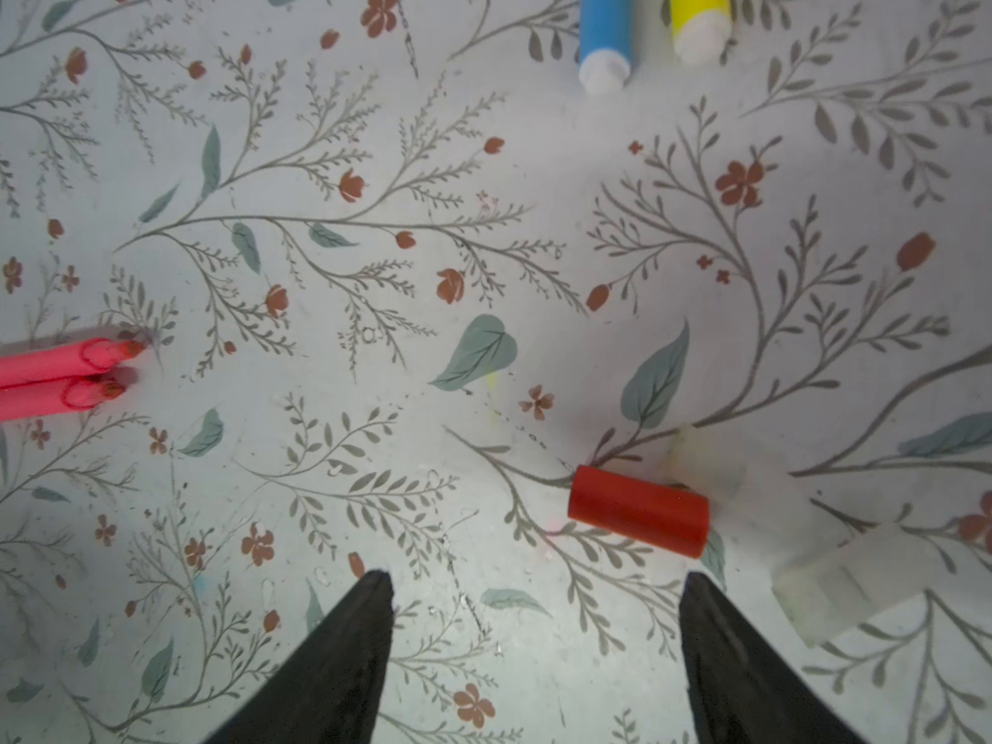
### Scrolling through this picture from its upper end, which of the yellow pen seen at (x=701, y=26) or the red pen cap seen at (x=655, y=514) do you come across first?
The yellow pen

### If the picture loses rows of pixels from its top, does the red pen cap seen at (x=655, y=514) outlast the yellow pen seen at (x=701, y=26)?
Yes

### If you stood in front of the camera facing into its lens, which hand would be on the side of the yellow pen seen at (x=701, y=26): left or right?
Left

